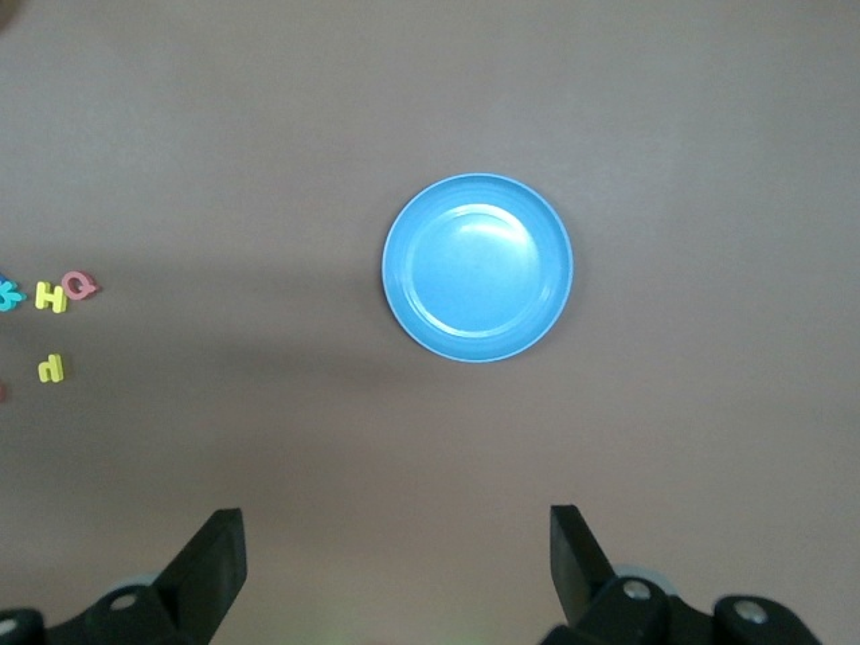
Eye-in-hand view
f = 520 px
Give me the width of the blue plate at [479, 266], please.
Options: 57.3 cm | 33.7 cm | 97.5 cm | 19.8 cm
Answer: 19.8 cm
